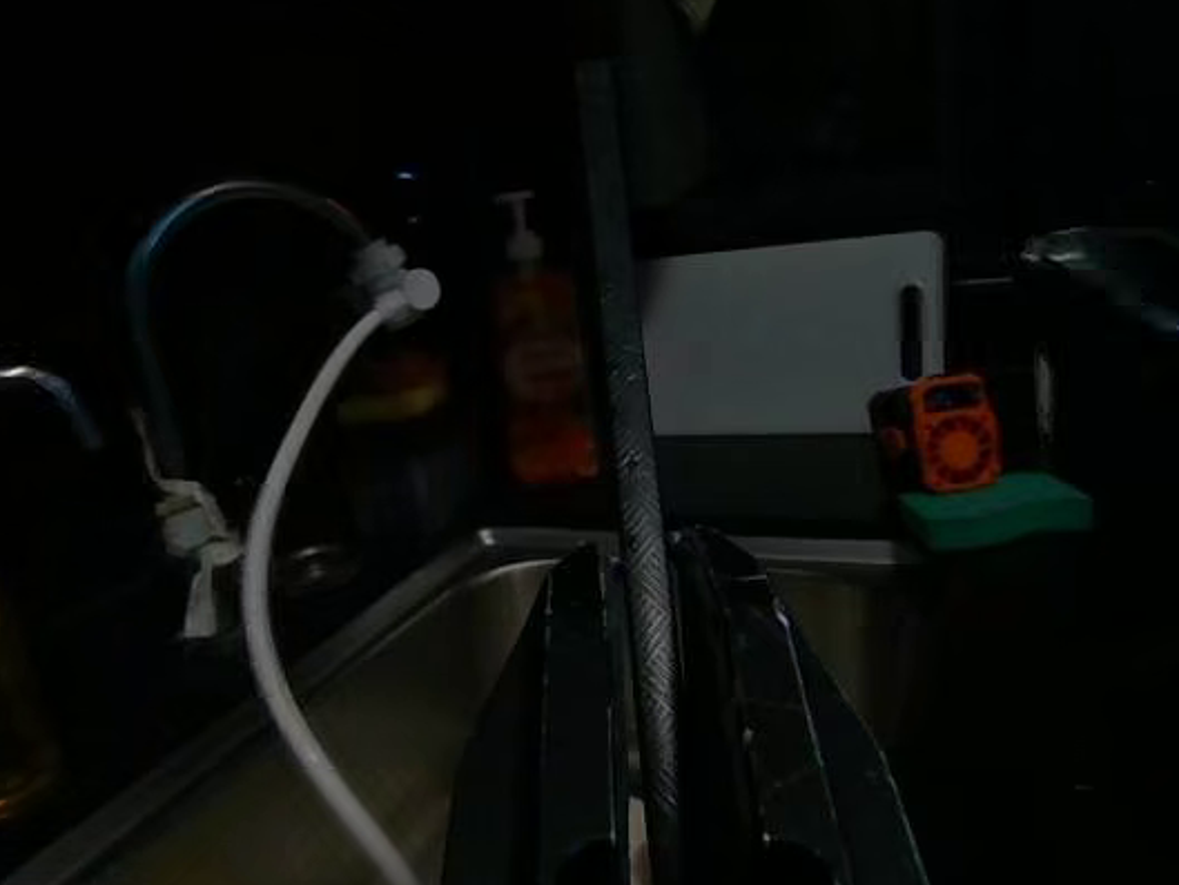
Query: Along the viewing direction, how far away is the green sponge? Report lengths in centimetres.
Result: 60.7 centimetres
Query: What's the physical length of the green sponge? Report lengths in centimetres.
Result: 11.8 centimetres
